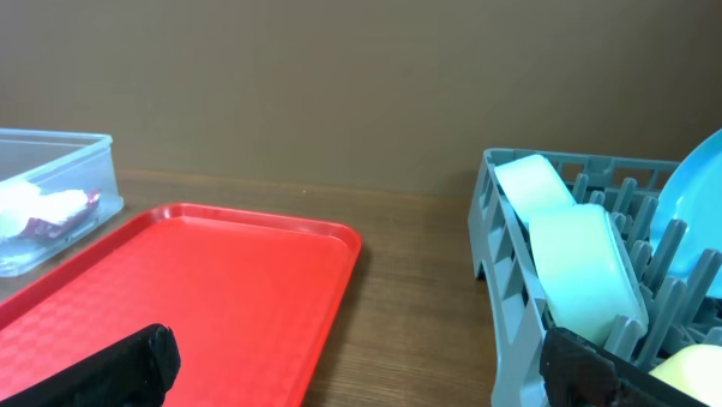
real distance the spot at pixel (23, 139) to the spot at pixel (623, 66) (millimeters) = 819
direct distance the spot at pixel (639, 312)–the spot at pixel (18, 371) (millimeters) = 457
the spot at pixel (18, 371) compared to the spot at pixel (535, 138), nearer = spot at pixel (18, 371)
